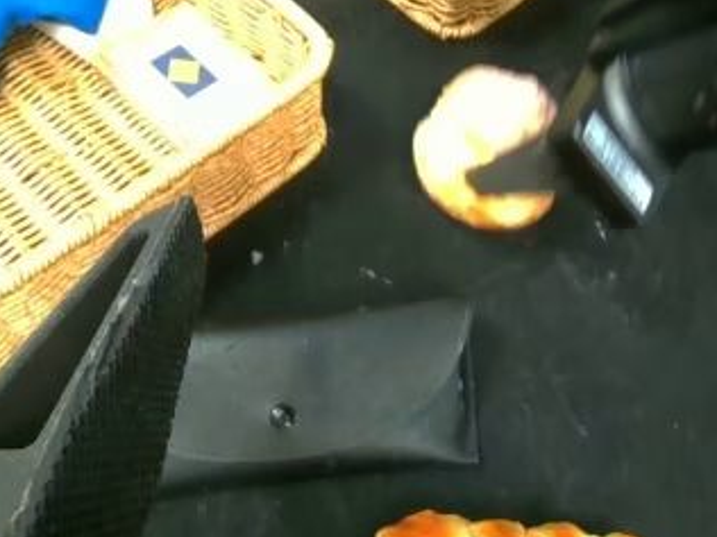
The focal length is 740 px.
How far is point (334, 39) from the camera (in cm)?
43.8
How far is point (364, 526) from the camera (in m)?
0.30
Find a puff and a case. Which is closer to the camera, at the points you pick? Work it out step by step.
Puff: at (484, 148), depth ≈ 33.4 cm
Case: at (316, 413), depth ≈ 29.4 cm
Compare the depths: 29.4 < 33.4
Closer: case
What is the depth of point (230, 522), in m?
0.30
